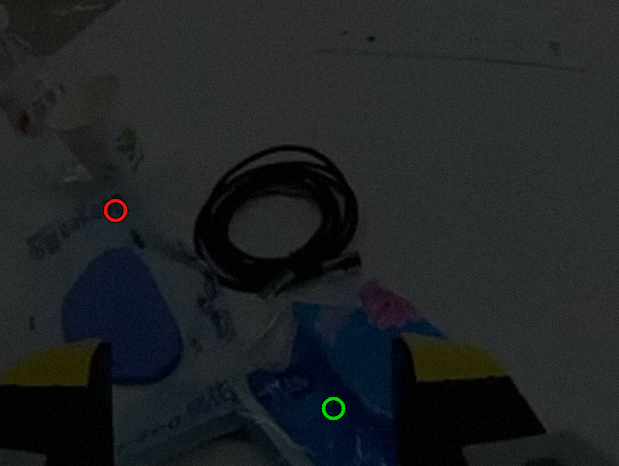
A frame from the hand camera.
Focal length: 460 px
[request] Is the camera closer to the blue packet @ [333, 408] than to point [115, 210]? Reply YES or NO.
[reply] YES
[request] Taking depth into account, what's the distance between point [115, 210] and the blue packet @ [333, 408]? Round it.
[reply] Somewhere around 22 cm.
